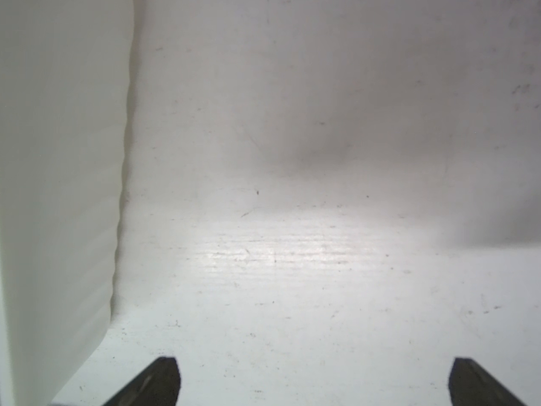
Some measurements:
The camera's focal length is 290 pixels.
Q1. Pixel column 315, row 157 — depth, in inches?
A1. 4.8 in

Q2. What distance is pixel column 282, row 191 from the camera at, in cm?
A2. 13.0 cm

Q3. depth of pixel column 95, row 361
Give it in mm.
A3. 204 mm

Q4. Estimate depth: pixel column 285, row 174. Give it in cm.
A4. 12.8 cm

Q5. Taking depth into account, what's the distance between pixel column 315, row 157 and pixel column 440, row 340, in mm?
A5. 107 mm

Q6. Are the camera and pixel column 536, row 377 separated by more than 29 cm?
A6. no

